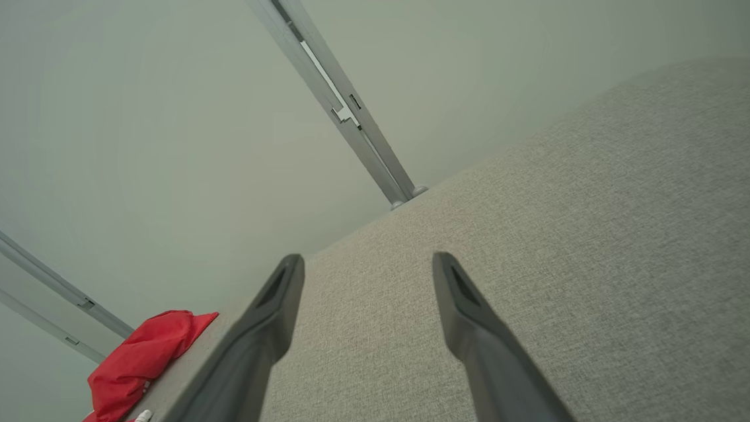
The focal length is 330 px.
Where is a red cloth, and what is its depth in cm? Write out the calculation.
Position in the image: (161, 339)
Edges: (98, 366), (139, 398)
Span in the image = sqrt((139 - 98)**2 + (398 - 366)**2) = 52 px
Actual span ~ 7.4 cm
Depth = focal length * actual span / span in the image = 330 * 7.4 / 52 = 47.0 cm
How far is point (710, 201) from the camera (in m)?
0.20
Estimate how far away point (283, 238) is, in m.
0.78
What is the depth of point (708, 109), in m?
0.25
